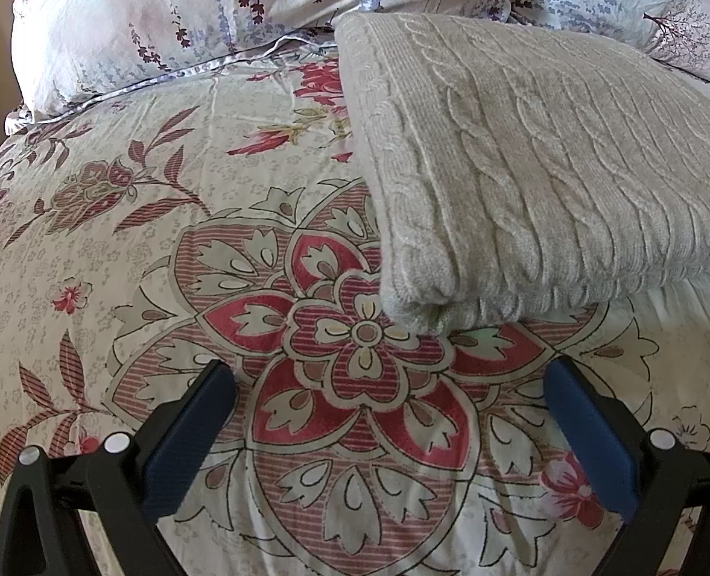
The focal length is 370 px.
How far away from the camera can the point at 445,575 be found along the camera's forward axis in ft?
0.258

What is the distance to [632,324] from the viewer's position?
11.2cm

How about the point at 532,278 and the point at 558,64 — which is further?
the point at 558,64

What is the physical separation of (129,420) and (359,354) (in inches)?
3.53

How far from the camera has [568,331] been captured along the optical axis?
0.115m

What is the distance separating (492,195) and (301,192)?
93mm

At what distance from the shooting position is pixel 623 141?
11.0cm

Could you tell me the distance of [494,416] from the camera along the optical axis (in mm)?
102

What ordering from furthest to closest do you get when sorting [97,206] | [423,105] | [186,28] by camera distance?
1. [186,28]
2. [97,206]
3. [423,105]

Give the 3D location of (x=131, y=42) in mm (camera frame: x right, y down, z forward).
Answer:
(-192, -195, 214)

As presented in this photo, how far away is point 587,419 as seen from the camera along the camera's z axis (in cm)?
7.6

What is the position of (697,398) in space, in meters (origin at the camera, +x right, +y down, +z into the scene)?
(0.127, 0.046, 0.090)

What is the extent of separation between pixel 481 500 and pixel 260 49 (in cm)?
33.4

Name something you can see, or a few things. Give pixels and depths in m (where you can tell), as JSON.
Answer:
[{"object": "cable-knit sweater", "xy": [569, 169]}, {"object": "floral duvet", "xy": [164, 253], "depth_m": 0.152}]

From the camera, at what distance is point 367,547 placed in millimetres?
86

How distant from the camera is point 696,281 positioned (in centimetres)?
11.6

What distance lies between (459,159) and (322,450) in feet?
0.316

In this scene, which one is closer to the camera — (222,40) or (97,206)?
(97,206)
